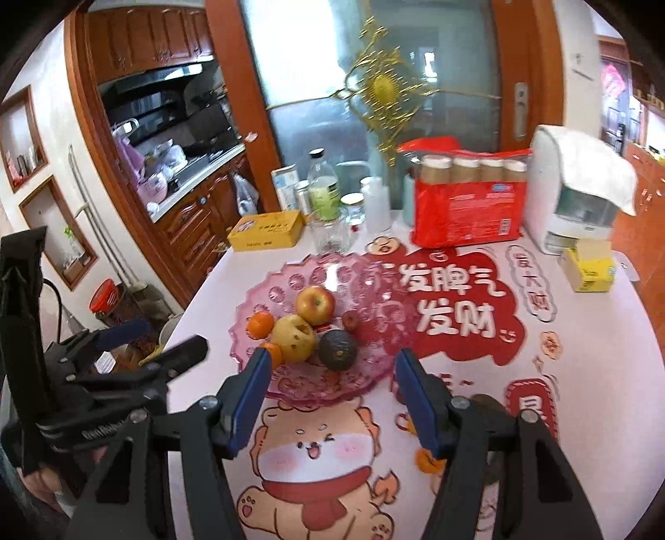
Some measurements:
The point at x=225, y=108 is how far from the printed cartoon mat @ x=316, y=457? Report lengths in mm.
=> 2297 mm.
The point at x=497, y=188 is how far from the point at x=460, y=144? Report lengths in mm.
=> 187 mm.
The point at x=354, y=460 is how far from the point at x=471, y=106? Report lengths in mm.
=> 738 mm.
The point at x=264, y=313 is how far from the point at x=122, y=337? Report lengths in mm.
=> 228 mm.
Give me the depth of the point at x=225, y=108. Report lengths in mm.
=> 1576 mm.
